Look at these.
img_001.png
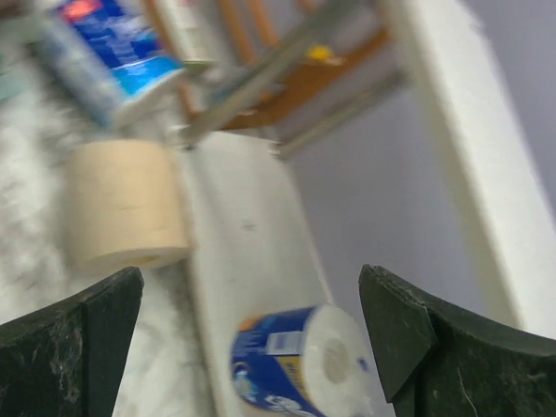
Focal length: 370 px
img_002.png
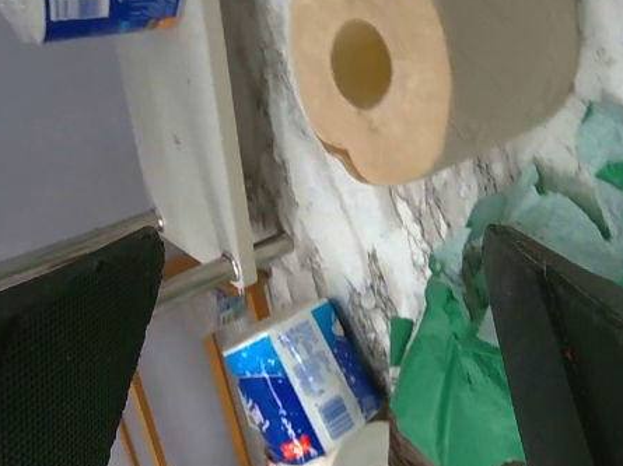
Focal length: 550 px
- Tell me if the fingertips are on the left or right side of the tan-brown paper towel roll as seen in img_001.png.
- right
